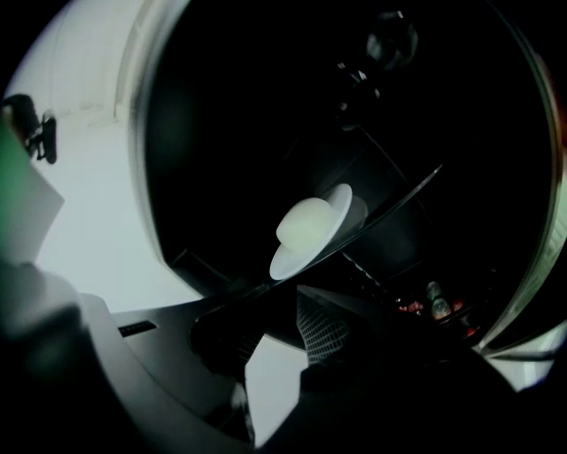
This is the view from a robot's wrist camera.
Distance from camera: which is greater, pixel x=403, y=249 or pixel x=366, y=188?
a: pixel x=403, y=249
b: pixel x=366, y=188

a: pixel x=403, y=249

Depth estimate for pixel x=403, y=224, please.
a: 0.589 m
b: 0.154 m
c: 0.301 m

c: 0.301 m

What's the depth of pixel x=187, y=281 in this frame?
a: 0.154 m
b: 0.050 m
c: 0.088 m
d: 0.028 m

a: 0.154 m

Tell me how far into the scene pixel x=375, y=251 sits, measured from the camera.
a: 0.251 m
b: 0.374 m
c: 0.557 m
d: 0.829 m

b: 0.374 m

